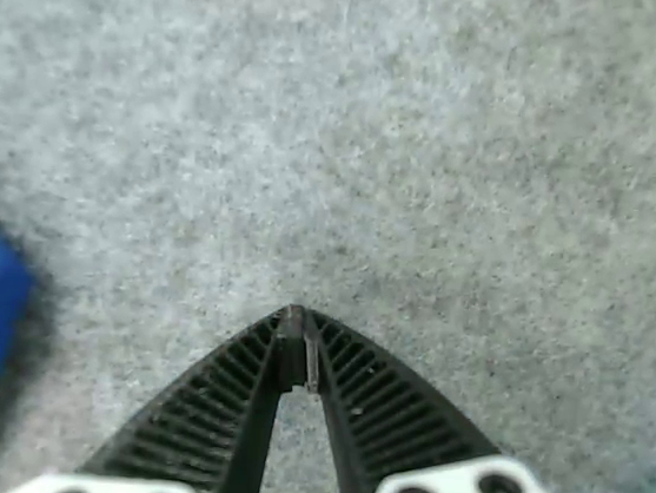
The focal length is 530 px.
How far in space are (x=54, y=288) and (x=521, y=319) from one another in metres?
0.109

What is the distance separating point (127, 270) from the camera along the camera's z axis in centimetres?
12.3

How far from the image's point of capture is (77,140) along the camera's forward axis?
118 mm

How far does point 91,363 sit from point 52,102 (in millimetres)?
60

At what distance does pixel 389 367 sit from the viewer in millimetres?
103

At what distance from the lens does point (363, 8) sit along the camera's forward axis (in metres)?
0.115

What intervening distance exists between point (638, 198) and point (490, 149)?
0.123 feet

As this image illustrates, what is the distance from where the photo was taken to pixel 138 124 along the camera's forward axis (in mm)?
118

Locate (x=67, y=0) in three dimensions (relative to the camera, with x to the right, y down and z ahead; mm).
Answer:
(-55, -52, 113)

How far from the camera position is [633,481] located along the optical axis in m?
0.139

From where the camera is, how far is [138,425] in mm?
89

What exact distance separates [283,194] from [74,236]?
4.8cm

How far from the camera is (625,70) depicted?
0.394 ft

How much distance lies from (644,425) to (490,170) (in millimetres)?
77

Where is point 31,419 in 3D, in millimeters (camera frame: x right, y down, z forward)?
(-71, 41, 129)

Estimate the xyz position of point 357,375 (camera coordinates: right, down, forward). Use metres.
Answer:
(0.006, 0.024, 0.102)

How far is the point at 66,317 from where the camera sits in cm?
12.5

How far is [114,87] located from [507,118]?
8.7 cm
